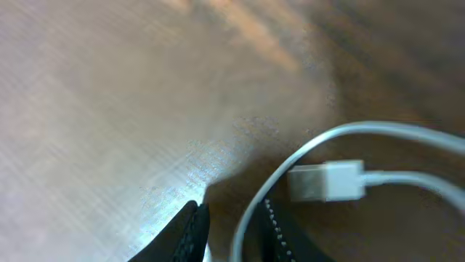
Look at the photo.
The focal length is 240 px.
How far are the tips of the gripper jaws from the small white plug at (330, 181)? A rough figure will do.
4 centimetres
